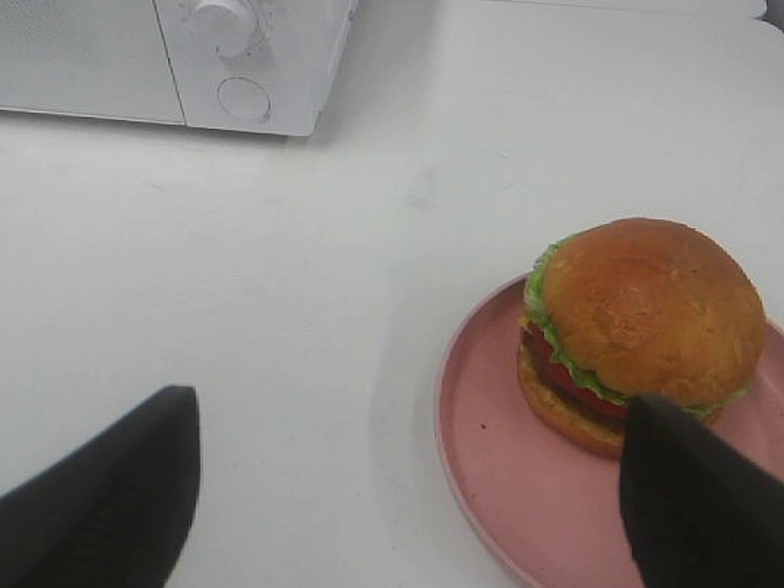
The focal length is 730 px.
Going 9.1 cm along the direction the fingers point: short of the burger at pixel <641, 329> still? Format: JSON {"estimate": true}
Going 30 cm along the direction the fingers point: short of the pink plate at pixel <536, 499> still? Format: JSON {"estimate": false}
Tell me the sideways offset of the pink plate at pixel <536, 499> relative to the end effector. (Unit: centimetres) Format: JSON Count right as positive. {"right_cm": 6.0}
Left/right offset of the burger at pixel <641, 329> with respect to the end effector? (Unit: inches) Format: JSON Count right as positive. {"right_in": 4.0}
